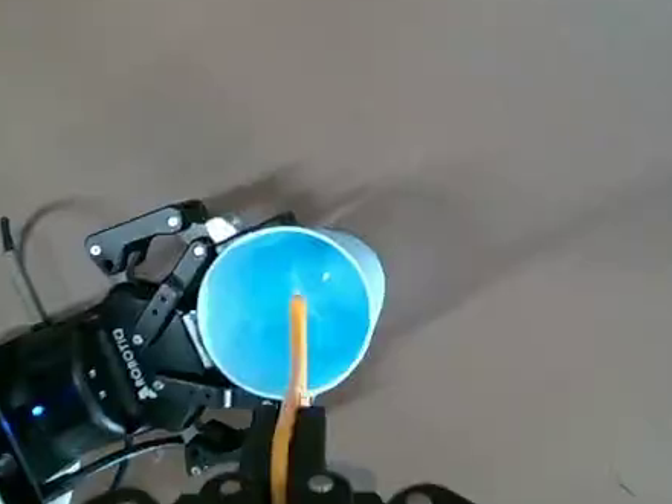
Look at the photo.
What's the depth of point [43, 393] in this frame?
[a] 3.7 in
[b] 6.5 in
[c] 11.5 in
c
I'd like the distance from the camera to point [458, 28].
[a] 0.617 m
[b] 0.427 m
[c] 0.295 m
c
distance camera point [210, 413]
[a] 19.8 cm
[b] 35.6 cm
b
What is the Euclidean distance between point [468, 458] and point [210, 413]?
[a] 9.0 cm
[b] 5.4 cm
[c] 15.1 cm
c
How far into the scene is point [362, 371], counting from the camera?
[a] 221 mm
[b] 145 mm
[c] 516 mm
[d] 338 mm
d
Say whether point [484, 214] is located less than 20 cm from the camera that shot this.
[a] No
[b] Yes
a
